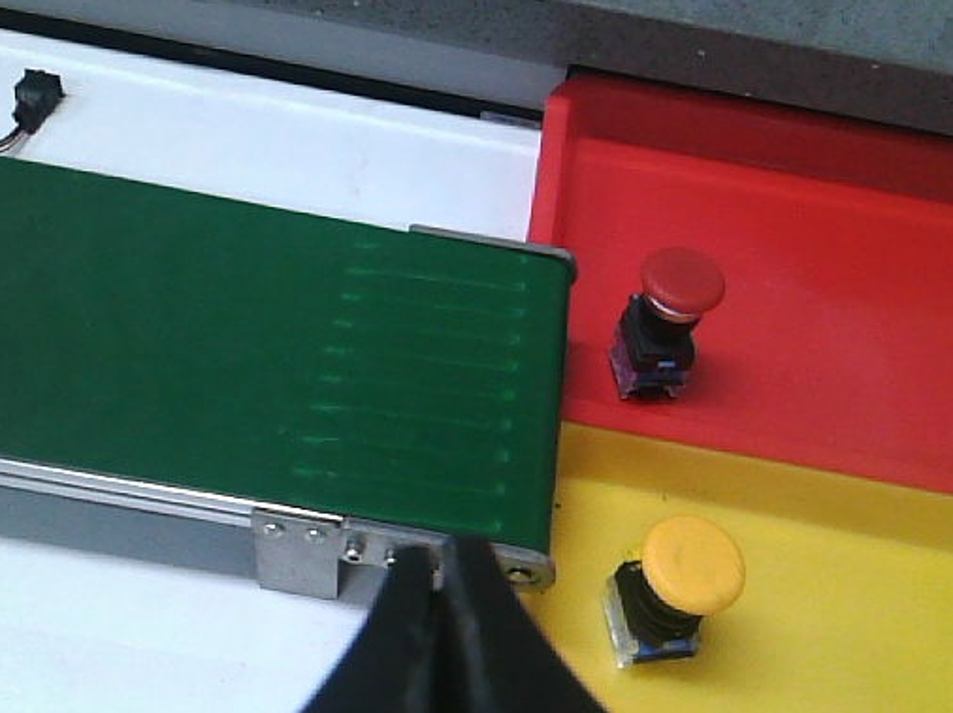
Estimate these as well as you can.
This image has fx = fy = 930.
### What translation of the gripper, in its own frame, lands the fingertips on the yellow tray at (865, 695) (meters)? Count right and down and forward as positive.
(0.173, 0.195, 0.218)

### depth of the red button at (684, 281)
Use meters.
0.411

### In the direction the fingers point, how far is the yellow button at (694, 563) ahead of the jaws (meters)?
0.191

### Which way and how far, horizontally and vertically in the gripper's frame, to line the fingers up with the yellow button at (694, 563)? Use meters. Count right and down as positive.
(0.088, 0.115)

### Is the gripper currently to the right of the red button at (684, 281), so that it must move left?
no

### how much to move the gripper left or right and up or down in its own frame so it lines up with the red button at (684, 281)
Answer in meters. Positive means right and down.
(0.104, 0.040)

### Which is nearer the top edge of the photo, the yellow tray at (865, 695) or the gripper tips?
the gripper tips

